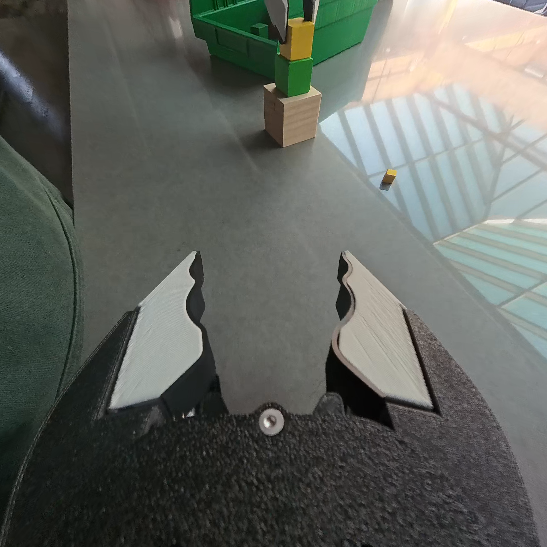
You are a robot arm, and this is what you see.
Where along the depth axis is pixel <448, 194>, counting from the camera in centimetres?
25.6 cm

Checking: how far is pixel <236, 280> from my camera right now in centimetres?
20.2 cm

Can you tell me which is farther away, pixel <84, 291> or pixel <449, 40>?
pixel <449, 40>

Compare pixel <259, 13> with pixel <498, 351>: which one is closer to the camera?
pixel <498, 351>

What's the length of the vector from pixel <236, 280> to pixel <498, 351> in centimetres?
20.9 cm

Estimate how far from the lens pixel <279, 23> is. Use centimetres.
21.7 cm

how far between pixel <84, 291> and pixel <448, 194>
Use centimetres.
37.6 cm

